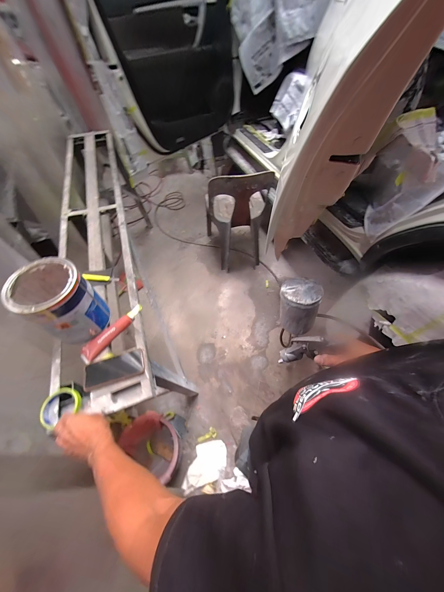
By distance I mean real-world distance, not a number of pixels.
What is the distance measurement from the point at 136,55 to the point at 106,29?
0.483 ft

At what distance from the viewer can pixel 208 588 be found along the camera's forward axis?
0.135 metres

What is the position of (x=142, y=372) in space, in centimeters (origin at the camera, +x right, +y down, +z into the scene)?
(-22.9, 22.1, 62.4)

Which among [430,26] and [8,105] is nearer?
[430,26]

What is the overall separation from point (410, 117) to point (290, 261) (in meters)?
1.468

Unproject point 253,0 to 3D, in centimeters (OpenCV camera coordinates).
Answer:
(20.1, -190.0, 139.6)

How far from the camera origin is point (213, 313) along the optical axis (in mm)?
1615

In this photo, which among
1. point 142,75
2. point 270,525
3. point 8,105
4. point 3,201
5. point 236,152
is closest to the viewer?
point 270,525

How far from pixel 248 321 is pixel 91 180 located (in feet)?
4.180

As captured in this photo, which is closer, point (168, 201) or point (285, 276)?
point (285, 276)

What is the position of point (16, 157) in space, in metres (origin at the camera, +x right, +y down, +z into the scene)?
(-1.091, -0.736, 1.150)

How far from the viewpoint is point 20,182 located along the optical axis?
3.969 feet

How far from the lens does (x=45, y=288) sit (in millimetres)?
638

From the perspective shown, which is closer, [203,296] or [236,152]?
[203,296]

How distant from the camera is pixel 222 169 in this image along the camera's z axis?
2549mm

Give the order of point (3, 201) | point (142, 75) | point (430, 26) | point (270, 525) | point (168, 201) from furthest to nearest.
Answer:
1. point (168, 201)
2. point (3, 201)
3. point (142, 75)
4. point (430, 26)
5. point (270, 525)

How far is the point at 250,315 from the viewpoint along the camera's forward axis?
5.264ft

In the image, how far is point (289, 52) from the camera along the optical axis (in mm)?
1388

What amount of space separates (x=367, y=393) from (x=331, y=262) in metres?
1.219

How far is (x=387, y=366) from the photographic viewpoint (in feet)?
0.856

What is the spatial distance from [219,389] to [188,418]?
238 millimetres

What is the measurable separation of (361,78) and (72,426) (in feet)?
2.306

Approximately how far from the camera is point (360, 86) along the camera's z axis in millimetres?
251
